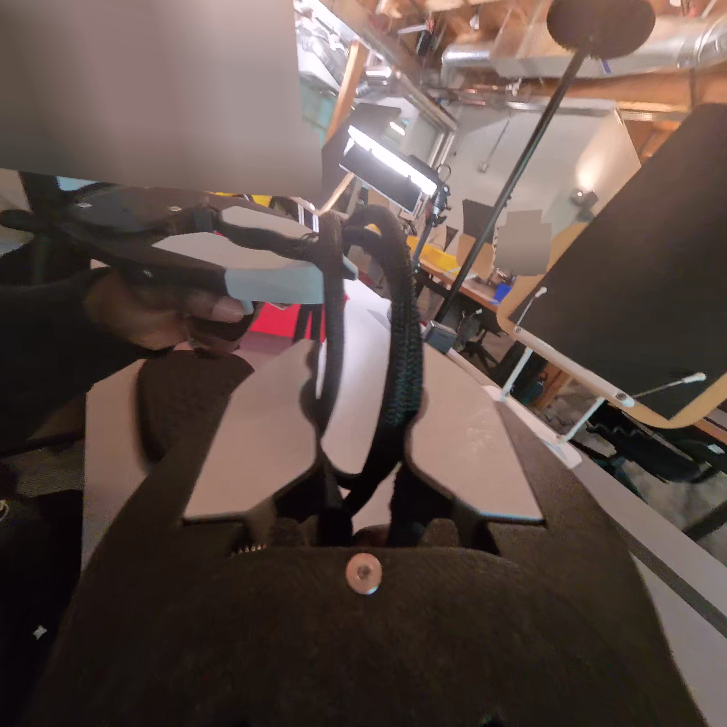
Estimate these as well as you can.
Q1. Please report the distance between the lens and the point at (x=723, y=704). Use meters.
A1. 0.288

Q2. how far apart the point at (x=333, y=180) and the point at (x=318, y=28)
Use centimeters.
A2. 560.9

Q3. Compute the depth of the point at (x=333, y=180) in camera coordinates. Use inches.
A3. 44.7

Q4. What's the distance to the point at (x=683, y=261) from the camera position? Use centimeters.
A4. 45.4

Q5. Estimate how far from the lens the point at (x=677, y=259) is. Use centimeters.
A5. 45.9

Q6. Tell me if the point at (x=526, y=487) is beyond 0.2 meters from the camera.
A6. no

